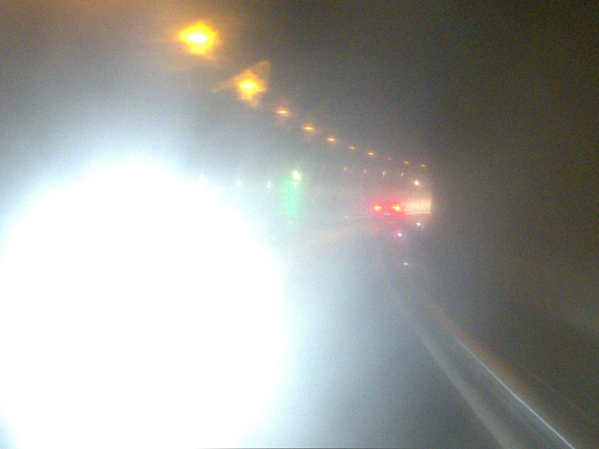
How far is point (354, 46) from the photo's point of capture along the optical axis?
29118 millimetres

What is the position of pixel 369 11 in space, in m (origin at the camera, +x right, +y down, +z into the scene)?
(1.28, -3.86, 23.38)

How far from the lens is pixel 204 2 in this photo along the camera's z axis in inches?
895

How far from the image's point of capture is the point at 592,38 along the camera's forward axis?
532 inches

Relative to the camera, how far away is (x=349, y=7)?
2312 cm

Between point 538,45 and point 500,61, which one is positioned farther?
point 500,61

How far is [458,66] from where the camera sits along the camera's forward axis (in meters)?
26.8

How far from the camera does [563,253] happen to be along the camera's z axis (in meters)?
15.8

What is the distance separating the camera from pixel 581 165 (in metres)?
14.7

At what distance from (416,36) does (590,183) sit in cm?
1361

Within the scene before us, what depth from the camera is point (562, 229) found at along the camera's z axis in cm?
1608

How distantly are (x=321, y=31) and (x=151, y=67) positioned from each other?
7.89 meters

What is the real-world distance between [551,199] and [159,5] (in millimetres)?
9326

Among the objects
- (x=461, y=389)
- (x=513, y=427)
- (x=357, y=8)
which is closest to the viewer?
(x=513, y=427)

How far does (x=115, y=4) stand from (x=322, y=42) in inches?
260

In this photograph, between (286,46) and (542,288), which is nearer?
(542,288)

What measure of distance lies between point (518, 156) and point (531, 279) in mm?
3040

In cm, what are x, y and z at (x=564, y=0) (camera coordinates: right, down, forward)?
(296, -249, 1431)

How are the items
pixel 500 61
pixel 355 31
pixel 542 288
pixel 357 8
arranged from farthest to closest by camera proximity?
pixel 355 31 → pixel 357 8 → pixel 500 61 → pixel 542 288

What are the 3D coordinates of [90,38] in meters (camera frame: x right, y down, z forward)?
(-4.45, -3.94, 27.33)

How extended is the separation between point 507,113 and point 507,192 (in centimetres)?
142

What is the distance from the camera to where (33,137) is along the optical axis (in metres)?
31.2

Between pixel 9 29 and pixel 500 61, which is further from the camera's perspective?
pixel 9 29
